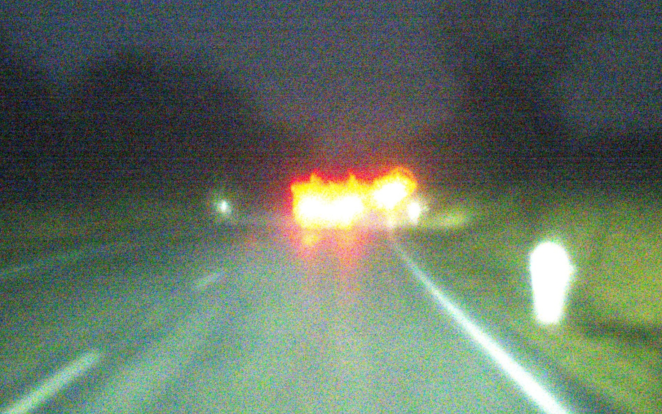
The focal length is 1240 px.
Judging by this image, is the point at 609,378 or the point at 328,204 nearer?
the point at 609,378

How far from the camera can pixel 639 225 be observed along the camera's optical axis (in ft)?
86.4

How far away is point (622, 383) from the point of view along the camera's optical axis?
9.66 meters

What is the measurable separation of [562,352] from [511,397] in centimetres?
267

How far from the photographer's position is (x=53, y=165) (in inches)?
1813

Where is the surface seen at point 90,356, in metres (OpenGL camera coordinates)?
(-2.12, -1.30, -10.87)

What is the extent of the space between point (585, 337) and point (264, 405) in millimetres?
4778

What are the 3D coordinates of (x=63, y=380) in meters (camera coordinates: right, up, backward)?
(-2.09, -1.35, -9.67)

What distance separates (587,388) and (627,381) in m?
0.35

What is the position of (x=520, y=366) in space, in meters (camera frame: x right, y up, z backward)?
(1.66, -1.39, -10.84)

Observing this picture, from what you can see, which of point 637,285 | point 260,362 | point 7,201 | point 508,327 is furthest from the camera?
point 7,201

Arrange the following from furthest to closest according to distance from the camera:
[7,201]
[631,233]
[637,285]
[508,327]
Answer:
[7,201]
[631,233]
[637,285]
[508,327]

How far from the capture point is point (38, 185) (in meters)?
46.8

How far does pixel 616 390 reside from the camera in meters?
9.42

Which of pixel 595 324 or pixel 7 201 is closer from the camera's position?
pixel 595 324

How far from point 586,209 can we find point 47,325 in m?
23.2

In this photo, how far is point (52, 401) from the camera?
880 centimetres

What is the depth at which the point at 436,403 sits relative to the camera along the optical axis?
28.5 ft

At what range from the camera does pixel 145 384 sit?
370 inches

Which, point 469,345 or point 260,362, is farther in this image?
point 469,345

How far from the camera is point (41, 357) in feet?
35.7

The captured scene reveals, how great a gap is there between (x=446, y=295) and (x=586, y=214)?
622 inches

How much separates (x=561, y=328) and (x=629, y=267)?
7.74m
